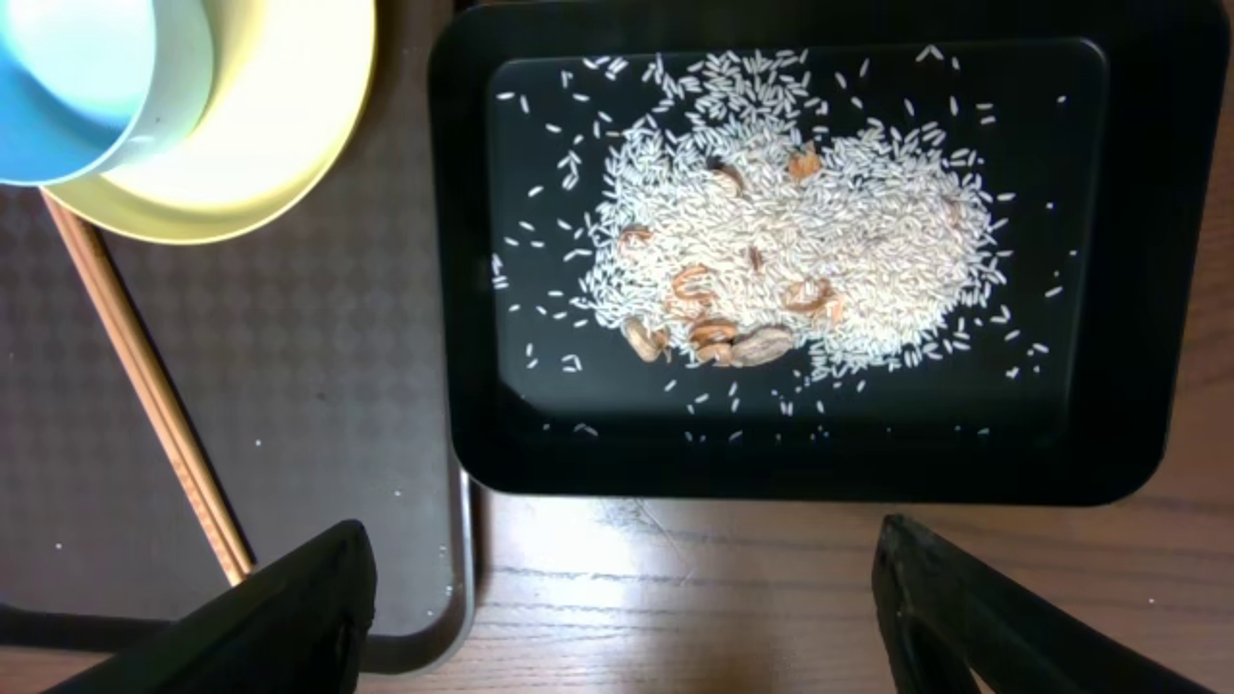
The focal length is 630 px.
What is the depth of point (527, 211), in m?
0.272
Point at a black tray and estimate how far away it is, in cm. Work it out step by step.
Location: (1082, 153)
Edge pixels: (442, 254), (1194, 252)
Span in pixels = √((1194 − 442)² + (254 − 252)²) = 752 px
Actual span ≈ 27.8 cm
Distance = focal length × actual span / span in pixels = 630 × 27.8 / 752 = 23.3 cm
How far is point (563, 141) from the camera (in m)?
0.265
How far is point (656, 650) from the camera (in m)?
0.309
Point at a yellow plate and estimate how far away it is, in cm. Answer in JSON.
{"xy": [213, 189], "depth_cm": 28.1}
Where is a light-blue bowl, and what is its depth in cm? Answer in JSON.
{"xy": [105, 58], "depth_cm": 27.3}
